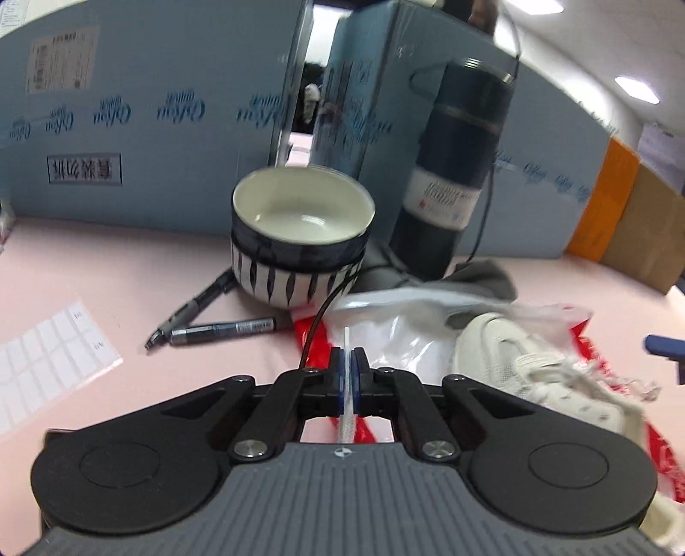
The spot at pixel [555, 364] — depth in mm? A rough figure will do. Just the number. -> 167
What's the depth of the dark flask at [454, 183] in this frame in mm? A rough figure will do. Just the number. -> 249
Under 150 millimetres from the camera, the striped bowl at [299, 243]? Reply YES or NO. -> NO
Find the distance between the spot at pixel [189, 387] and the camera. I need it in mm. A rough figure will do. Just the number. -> 176
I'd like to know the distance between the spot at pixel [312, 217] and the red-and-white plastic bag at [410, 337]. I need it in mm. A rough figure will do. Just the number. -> 138
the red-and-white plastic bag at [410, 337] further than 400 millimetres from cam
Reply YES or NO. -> NO
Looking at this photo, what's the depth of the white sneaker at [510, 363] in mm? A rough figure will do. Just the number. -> 182
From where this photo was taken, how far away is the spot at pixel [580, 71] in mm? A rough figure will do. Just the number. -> 3064
